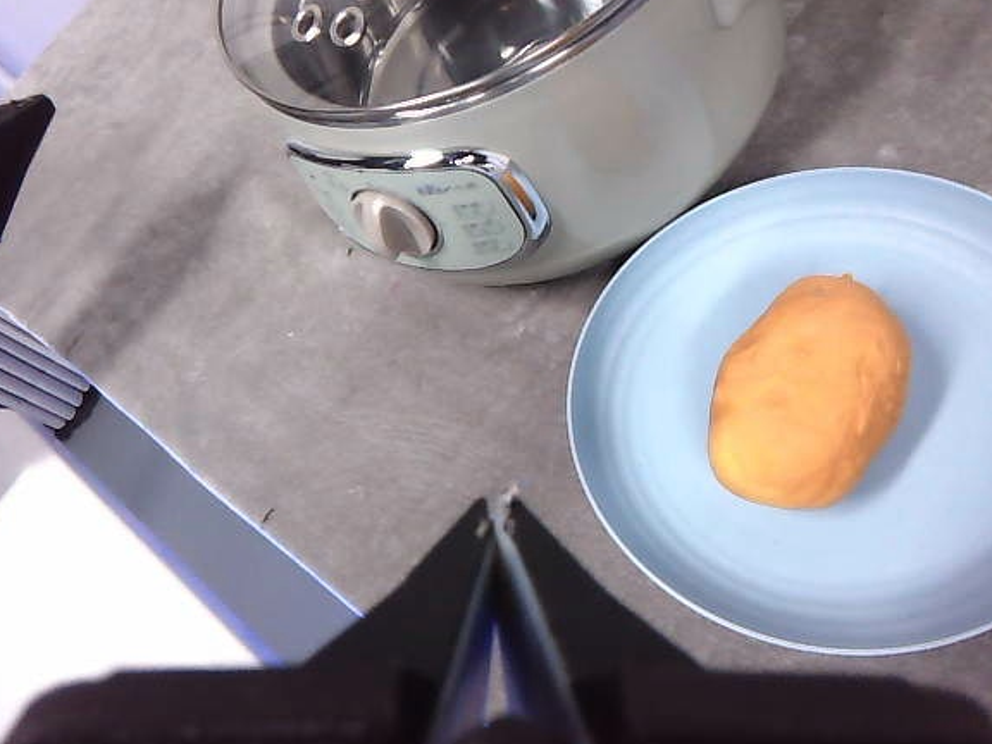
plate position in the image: 948,543
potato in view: yes
